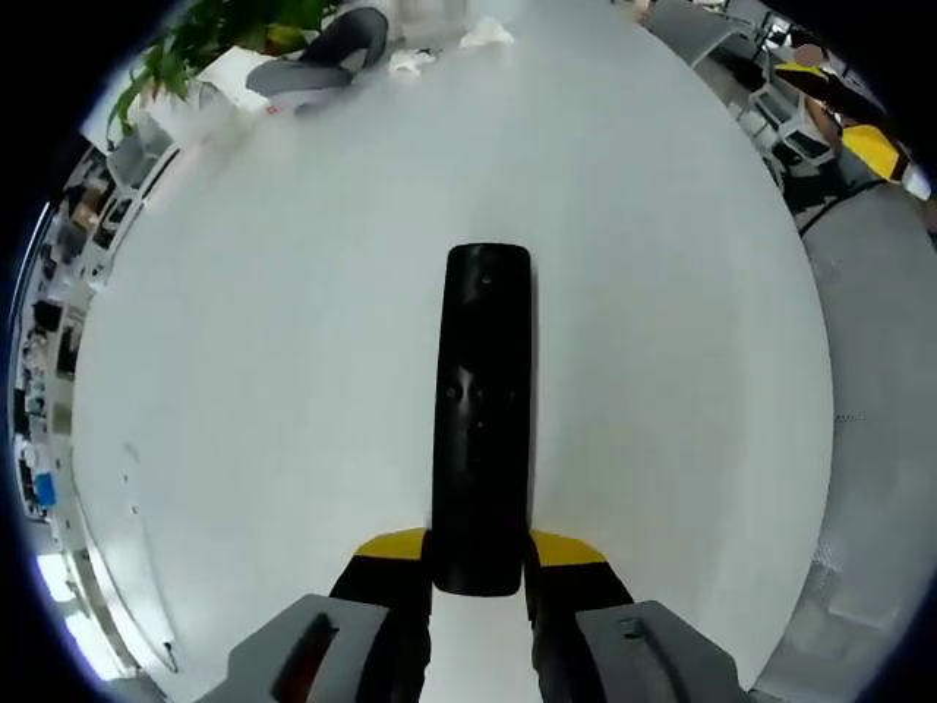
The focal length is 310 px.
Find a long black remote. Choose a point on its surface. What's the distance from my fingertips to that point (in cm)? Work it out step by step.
Where the fingertips would meet: pixel (479, 495), depth ~ 12.4 cm
Long black remote: pixel (479, 538), depth ~ 11.1 cm
Ahead = object depth - fingertip depth = 11.1 - 12.4 = -1.3 cm
Right of the fingertips ~ 0.0 cm
Down from the fingertips ~ 1.3 cm
Distance = sqrt(ahead**2 + right**2 + down**2) = sqrt((-1.3)**2 + 0.0**2 + 1.3**2) = 1.8 cm
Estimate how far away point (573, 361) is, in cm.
13.3
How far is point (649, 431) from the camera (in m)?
0.13
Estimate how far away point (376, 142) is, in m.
0.16
